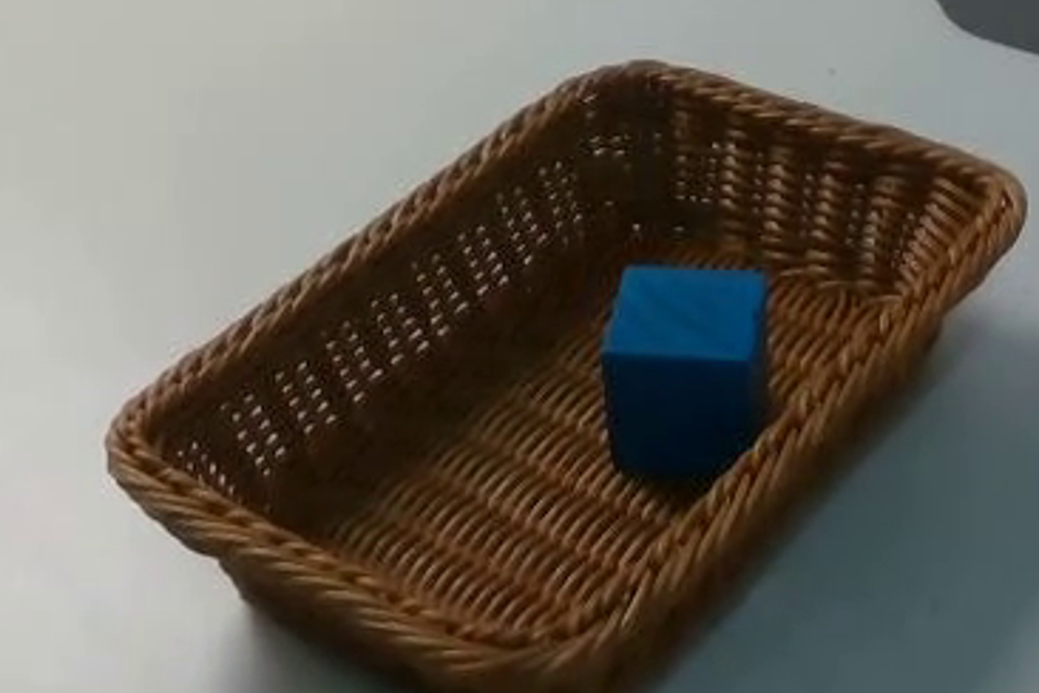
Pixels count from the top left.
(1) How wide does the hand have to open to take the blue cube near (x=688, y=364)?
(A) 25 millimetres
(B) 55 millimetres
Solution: (B) 55 millimetres
